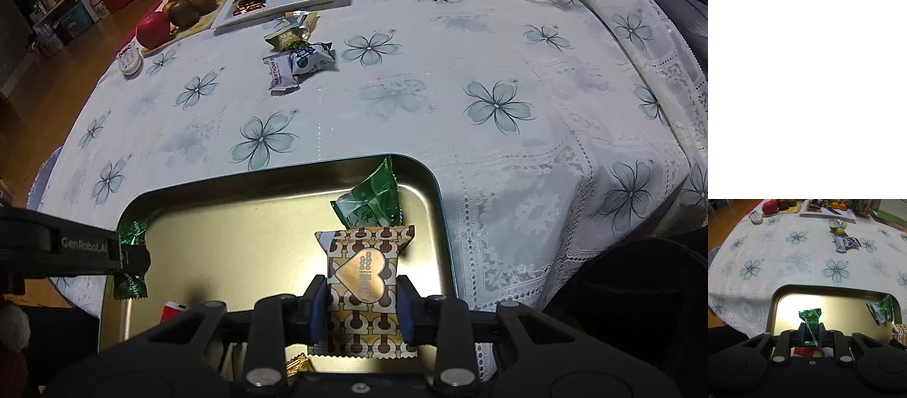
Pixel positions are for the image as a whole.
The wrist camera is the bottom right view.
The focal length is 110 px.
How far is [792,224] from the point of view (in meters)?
0.376

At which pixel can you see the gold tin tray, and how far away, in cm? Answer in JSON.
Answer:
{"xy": [842, 289], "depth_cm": 24.2}

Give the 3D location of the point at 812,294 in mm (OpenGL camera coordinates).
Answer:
(11, 10, -263)

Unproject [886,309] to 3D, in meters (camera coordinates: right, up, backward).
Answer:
(0.184, -0.026, -0.217)

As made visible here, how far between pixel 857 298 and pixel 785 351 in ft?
0.774

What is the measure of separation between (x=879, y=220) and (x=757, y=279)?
655 millimetres

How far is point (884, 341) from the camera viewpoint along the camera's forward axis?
0.718 feet

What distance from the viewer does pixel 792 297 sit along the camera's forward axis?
26.3 centimetres

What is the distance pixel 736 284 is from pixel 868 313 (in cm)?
36.8

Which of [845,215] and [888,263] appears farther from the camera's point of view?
[845,215]

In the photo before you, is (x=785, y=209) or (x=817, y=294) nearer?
(x=817, y=294)

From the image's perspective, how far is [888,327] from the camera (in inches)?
9.05

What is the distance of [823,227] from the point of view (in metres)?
0.368

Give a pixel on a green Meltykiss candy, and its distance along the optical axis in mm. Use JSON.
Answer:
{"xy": [811, 329], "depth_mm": 145}

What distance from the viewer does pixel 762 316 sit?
290mm

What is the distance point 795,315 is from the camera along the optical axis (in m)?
0.249

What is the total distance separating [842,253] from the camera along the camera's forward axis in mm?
317

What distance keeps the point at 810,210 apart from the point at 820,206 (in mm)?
71

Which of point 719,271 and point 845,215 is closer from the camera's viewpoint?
point 719,271
